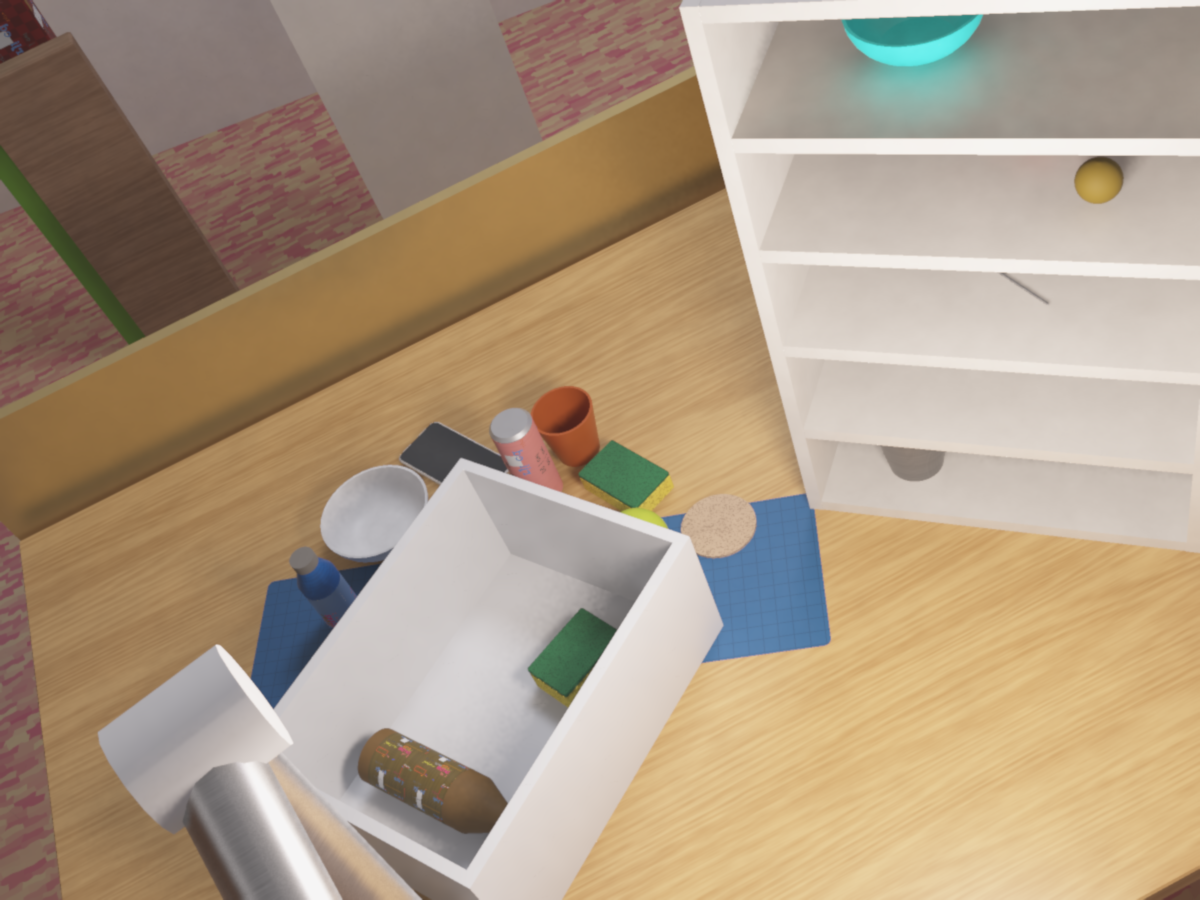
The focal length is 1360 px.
**Question:** Does the coaster at 719,525 sit beyond the 1 meter mark from the camera? Return a boolean.
**Answer:** true

**Question:** Going by depth from the camera, is the sponge at 571,656 the nearer one relative to the bowl at 373,512? Return a boolean.
**Answer:** true

**Question:** The bowl at 373,512 is how far from the bottle at 431,782 (m)? Round it.
**Answer:** 0.4

**Question:** Does the bottle at 431,782 sit beyond the 0.8 meters mark from the camera? Return a boolean.
**Answer:** true

**Question:** I'd like the distance from the camera to the spot at 453,553. I need it in m. Round it.
**Answer:** 1.5

**Question:** Straight-line distance, the sponge at 571,656 to the spot at 537,427 (m)? Round it.
**Answer:** 0.3

**Question:** Depth of the spot at 204,52 minus depth of the spot at 537,427 (m)? Round it.
**Answer:** 2.3

